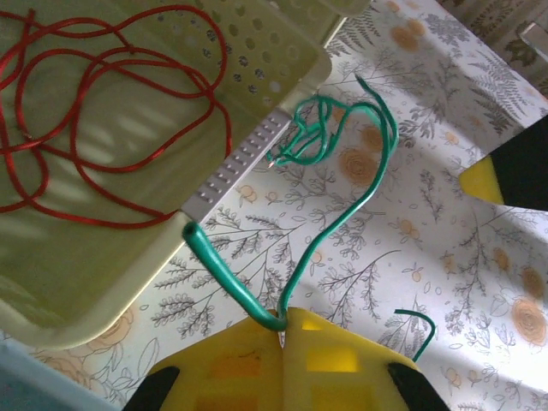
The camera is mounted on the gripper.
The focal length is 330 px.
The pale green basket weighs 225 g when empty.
[request] What's the distance to the surface at [427, 65] from the camera position?
[reply] About 395mm
[request] Depth of the basket located at [274, 51] from the viewer?
[reply] About 223mm
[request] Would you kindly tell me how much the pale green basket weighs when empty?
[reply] It weighs 225 g.
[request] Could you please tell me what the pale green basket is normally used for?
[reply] It is normally used for holding, storing or carrying small items.
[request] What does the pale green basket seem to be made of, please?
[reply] The basket seems to be made of plastic.
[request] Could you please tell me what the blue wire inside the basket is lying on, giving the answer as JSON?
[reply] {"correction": "The wire inside the basket is red, not blue.", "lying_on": "the bottom of the basket"}
